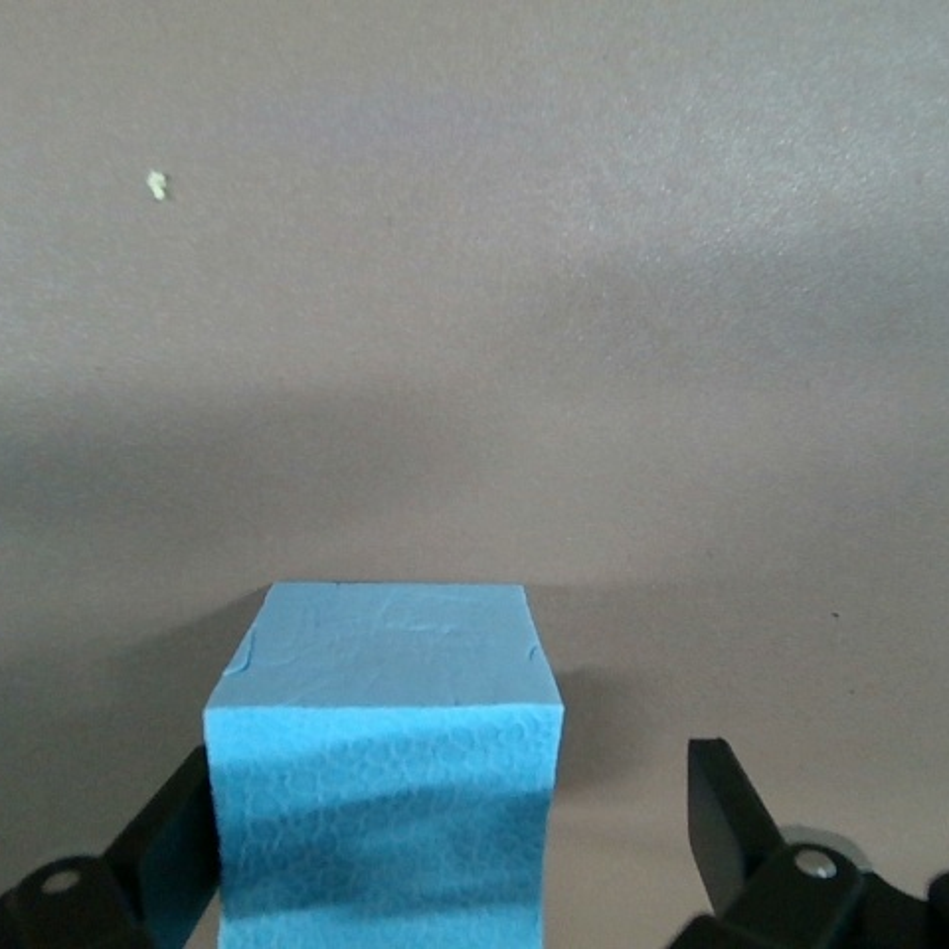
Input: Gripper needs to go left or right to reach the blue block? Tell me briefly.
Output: Easy: left.
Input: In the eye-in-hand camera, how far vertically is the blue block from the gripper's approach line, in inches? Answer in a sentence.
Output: Nudge it 1.0 in up.
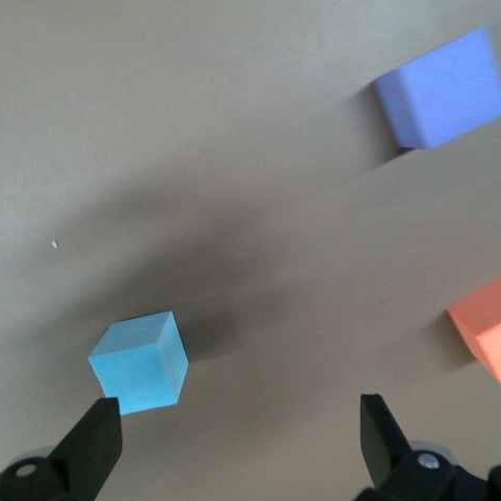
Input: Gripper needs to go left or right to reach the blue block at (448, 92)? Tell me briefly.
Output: Easy: right.
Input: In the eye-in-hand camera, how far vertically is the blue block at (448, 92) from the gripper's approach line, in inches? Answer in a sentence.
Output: Nudge it 6.2 in up.
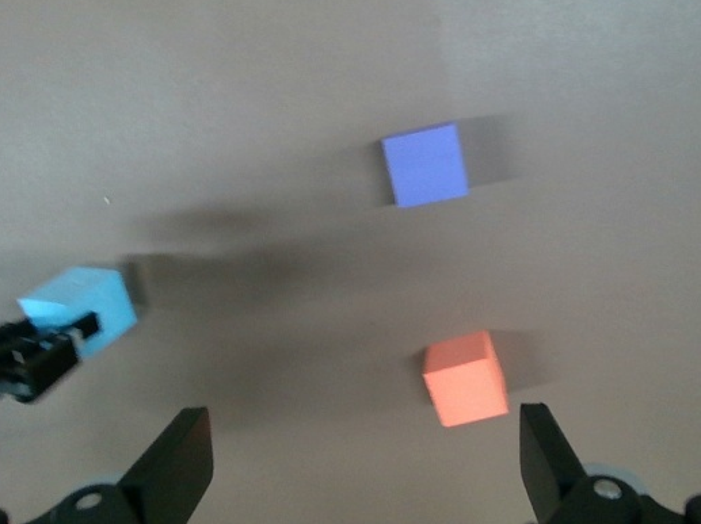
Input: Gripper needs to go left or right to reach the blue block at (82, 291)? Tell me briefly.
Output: Easy: left.
